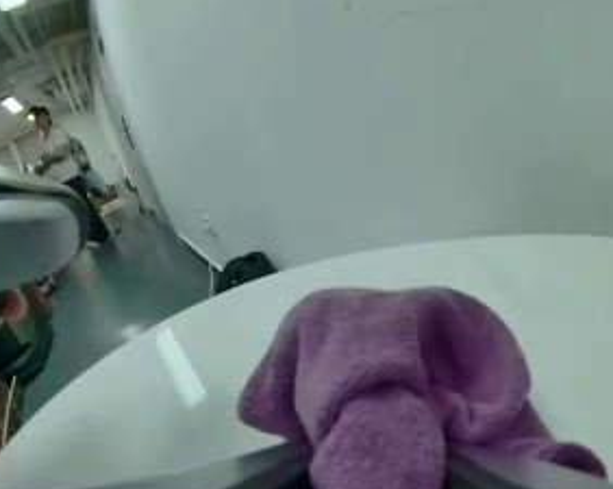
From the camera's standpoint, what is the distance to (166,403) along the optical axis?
179 mm

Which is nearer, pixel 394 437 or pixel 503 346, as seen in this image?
pixel 394 437

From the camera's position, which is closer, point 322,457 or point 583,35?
point 322,457

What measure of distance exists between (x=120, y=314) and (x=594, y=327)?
232.5cm

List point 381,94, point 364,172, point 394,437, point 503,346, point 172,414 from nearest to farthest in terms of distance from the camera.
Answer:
point 394,437, point 503,346, point 172,414, point 381,94, point 364,172

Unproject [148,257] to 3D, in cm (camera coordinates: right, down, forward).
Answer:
(-128.9, 9.1, 267.6)

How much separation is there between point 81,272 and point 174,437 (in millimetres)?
3368

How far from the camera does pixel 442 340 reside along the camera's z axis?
0.10 m

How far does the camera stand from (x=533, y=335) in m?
0.13

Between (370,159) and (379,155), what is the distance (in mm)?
20

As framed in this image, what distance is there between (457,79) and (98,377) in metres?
0.41

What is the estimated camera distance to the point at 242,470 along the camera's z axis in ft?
0.25

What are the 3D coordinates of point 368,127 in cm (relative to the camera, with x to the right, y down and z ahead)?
(8.1, -16.5, 44.3)

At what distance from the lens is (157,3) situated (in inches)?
39.22

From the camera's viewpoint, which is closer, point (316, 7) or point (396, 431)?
point (396, 431)

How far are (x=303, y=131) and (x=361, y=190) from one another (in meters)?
0.17

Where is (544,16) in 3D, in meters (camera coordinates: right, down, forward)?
(0.185, -0.200, 0.202)

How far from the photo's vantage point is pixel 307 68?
1.647ft

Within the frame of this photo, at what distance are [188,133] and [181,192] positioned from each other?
62.4 cm

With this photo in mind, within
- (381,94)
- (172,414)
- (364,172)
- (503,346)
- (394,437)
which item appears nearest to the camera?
(394,437)

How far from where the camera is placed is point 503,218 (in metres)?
0.32

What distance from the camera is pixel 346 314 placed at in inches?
4.25

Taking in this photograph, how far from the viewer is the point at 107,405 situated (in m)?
0.19
